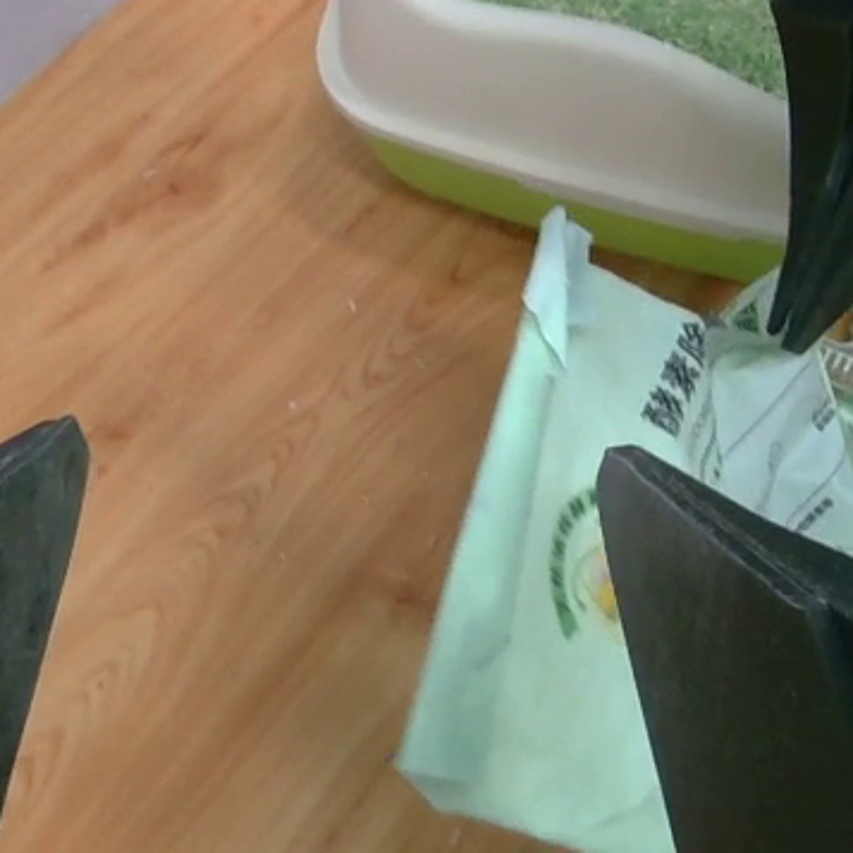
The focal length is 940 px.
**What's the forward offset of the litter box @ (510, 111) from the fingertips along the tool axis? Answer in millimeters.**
266mm

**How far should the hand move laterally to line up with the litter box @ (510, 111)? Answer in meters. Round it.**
Right by 0.07m

